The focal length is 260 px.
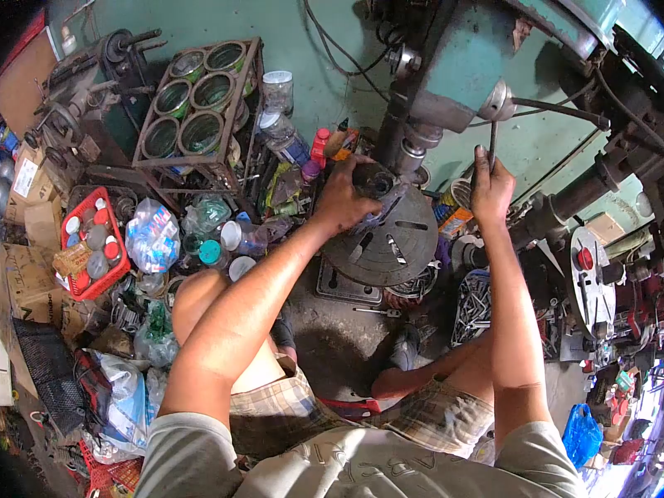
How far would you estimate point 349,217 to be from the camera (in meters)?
0.39

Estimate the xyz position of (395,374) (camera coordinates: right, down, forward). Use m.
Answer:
(0.190, 0.380, 0.686)

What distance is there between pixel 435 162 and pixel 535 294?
2.329ft

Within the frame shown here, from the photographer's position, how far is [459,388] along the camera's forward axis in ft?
1.33

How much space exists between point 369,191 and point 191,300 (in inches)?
12.85

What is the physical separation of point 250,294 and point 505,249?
371 millimetres

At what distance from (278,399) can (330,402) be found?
0.47m

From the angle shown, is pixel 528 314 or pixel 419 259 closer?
pixel 528 314

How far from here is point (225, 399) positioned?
0.765 ft

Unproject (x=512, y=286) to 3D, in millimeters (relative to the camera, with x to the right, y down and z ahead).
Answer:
(271, 55, 309)

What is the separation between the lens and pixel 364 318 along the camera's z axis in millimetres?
859

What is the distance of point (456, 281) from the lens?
0.91 metres

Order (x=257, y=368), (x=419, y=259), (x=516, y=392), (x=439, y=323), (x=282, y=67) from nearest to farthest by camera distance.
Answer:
(x=516, y=392) < (x=257, y=368) < (x=419, y=259) < (x=282, y=67) < (x=439, y=323)

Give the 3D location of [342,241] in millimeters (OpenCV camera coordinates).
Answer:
(20, -15, 514)

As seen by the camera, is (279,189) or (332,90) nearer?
(332,90)

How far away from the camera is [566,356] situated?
0.76m

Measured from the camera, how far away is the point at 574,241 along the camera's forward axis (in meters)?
0.45

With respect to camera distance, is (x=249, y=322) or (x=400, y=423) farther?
(x=400, y=423)

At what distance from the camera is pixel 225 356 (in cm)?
25.2

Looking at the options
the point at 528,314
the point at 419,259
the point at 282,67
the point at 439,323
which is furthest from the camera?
the point at 439,323

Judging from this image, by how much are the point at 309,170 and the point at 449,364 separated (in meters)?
0.76

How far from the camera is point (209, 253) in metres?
0.66

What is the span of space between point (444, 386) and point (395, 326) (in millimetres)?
430
